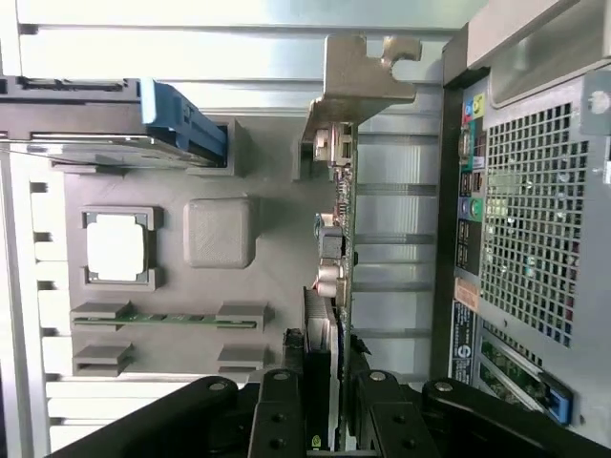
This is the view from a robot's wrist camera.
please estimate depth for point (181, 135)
That's 16.5 cm.
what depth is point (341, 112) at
Around 11.6 cm.
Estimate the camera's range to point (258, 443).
Approximately 7.5 cm.
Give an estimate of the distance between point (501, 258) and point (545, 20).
roughly 12.5 cm
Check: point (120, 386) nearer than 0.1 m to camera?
no
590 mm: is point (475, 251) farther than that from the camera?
no
